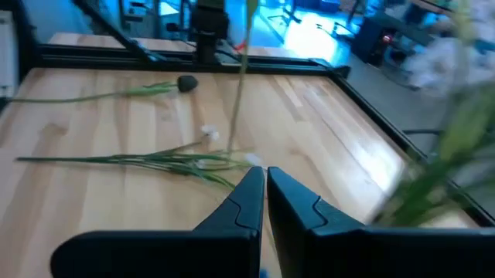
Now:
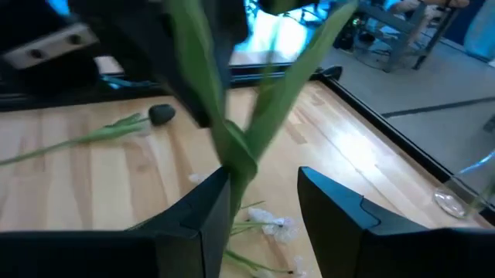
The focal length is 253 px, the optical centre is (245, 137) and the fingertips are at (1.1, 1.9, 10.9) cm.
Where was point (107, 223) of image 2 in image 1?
[137, 148]
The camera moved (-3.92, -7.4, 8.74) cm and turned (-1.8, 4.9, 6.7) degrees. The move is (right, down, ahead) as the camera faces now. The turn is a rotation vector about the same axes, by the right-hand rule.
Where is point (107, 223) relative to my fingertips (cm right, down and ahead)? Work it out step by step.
Same point in image 1: (137, 148)
Lens distortion: small
With the camera's turn undone = (137, 148) rotated by (1.8, -4.9, -6.7) degrees = (112, 155)
Parallax in y = 155 - 223 = -68 px
Pixels from centre = 155 - 137 = 18 px
Depth = (focal length * move down - pixels from centre * move ahead) / parallax = (253 * (-7.4) - 18 * 8.74) / (-68) = (-1872.2 - 157.32) / (-68) = -2029.52 / (-68) = 29.8 cm
Right of the camera: about -16.5 cm
Down from the camera: about 10.4 cm
From the fingertips = (right, down, depth) - fingertips = (-16.5, 10.4, 29.8) - (1.1, 1.9, 10.9) = (-17.6, 8.5, 18.9) cm
Between the fingers? no
